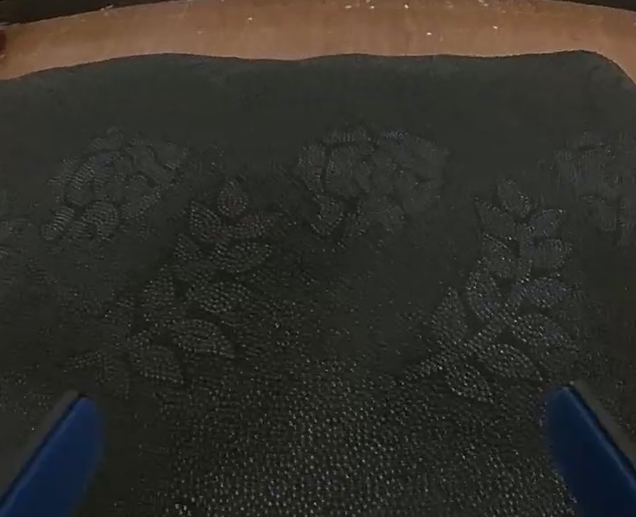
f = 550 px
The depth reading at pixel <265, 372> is 249 mm.
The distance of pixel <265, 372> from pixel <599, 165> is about 254 mm.
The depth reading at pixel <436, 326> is 260 mm.
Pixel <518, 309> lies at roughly 264 mm from the camera.
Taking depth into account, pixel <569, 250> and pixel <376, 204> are 114 mm apart.
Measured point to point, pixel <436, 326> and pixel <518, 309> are 45 mm apart.
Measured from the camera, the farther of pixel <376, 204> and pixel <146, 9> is pixel <146, 9>.
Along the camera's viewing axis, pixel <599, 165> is 329 mm out.
